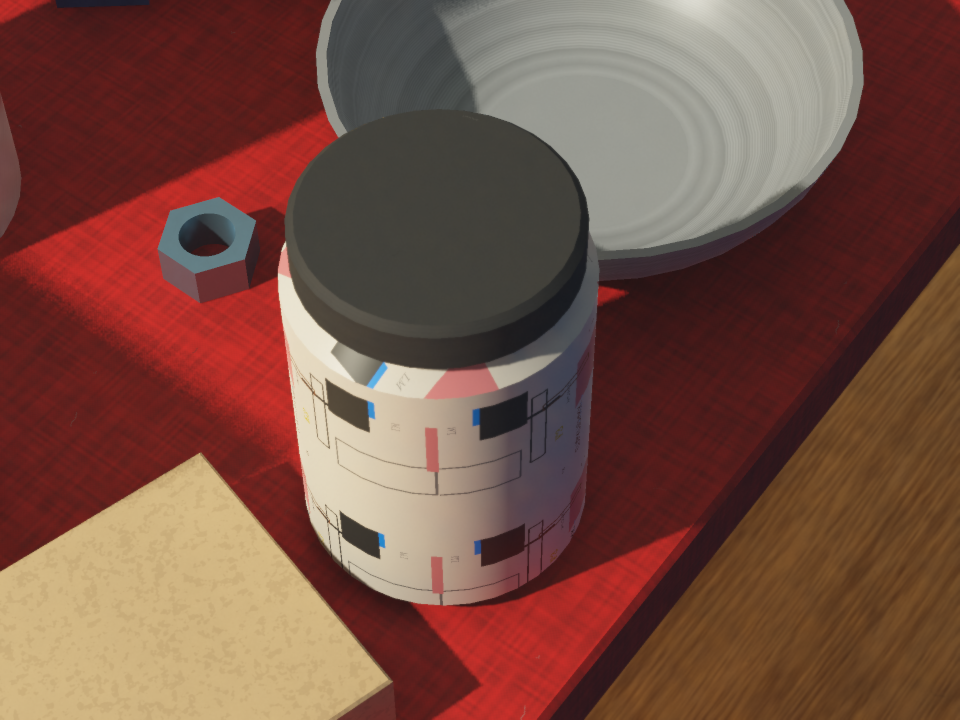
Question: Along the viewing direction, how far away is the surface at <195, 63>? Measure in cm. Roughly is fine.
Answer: 66 cm

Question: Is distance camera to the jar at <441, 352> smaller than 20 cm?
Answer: no

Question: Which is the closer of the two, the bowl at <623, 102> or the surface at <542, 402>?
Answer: the surface at <542, 402>

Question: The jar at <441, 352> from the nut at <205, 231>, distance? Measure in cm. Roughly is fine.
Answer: 18 cm

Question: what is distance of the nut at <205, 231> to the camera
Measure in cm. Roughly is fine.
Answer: 61 cm

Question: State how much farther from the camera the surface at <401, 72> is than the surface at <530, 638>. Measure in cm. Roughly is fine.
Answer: 10 cm

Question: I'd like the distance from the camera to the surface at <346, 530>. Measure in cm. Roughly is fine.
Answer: 52 cm

